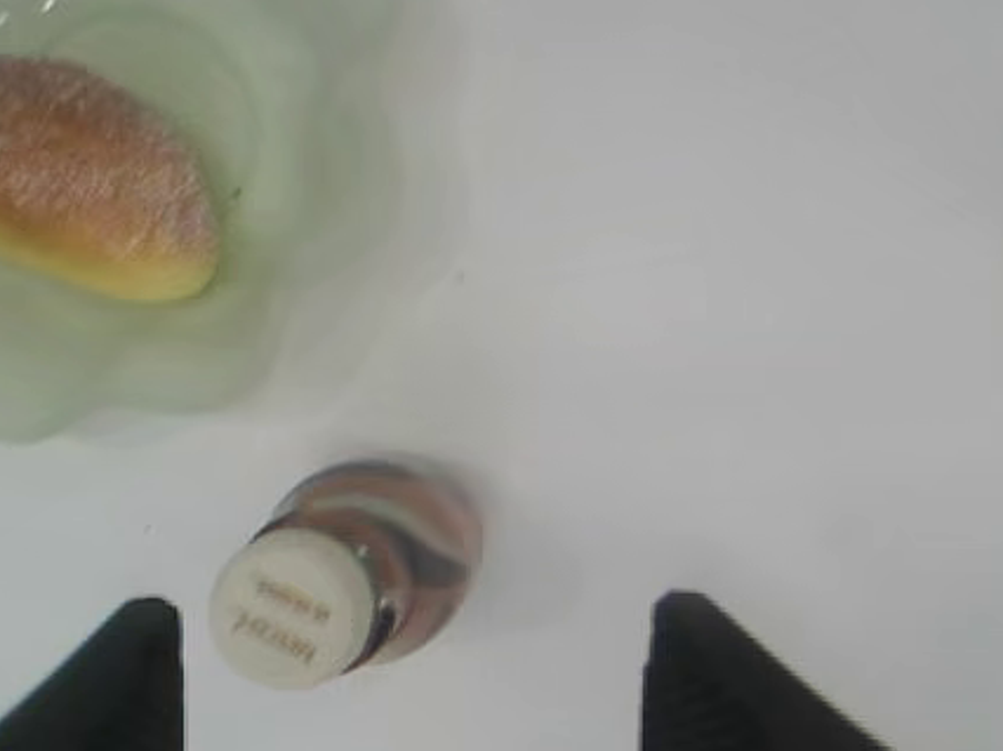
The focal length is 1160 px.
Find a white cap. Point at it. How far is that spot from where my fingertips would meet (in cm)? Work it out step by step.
Where the fingertips would meet: pixel (411, 679), depth ≈ 12.0 cm
White cap: pixel (290, 601), depth ≈ 22.9 cm
Forward = object depth - fingertip depth = 22.9 - 12.0 = 10.9 cm
Right of the fingertips ≈ -2.2 cm
Down from the fingertips ≈ 1.3 cm
Straight-line distance = √(forward² + right² + down²) = √(10.9² + (-2.2)² + 1.3²) = 11.2 cm
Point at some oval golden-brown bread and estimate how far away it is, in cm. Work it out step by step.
Position in the image: (36, 158)
Opposite edges: (19, 263), (109, 84)
Size in the image = √((109 - 19)² + (263 - 84)²) = 200 px
Physical size ≈ 6.3 cm
Depth = focal length · physical size / size in the image = 1160 · 6.3 / 200 = 36.5 cm
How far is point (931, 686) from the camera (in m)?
0.366
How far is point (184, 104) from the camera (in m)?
0.411
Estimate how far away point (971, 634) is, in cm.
36.5
